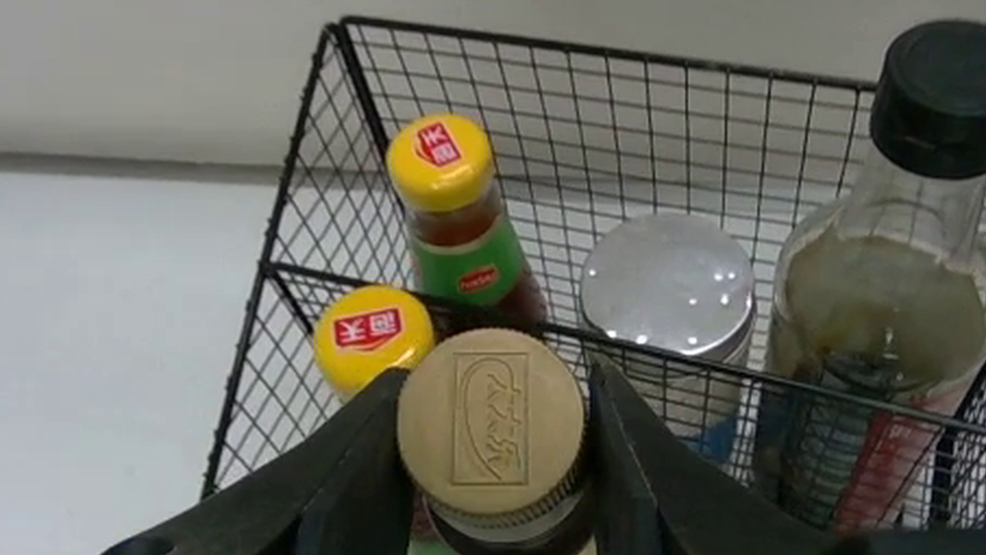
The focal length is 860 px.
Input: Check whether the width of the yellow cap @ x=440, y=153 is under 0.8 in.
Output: no
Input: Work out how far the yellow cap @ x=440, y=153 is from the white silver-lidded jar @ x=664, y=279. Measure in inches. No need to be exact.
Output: 3 in
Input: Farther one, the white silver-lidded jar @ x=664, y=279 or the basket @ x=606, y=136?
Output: the basket
